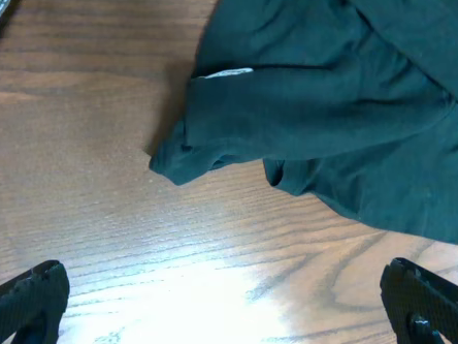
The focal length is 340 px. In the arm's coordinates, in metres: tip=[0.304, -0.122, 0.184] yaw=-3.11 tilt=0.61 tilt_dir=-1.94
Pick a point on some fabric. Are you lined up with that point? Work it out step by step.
Fabric: at (381, 59)
Spot straight below the gripper: (163, 220)
Offset right in the picture: about 0.218 m
Offset up in the picture: about 0.163 m
Picture right, in the arm's axes = (cos(yaw), sin(yaw)) = (cos(-3.11), sin(-3.11)) = (-1.000, -0.032)
Picture up, in the arm's axes = (-sin(yaw), cos(yaw)) = (0.032, -1.000)
Move = offset right * picture right + offset up * picture up = 0.218 * (-1.000, -0.032) + 0.163 * (0.032, -1.000) = (-0.213, -0.170) m
New position = tip + move = (0.304, -0.122) + (-0.213, -0.170) = (0.091, -0.292) m
Distance to move = sqrt((-0.213)^2 + (-0.170)^2) = 0.273 m
Lined up (within 0.02 m)? 0.273 >= 0.02, so no
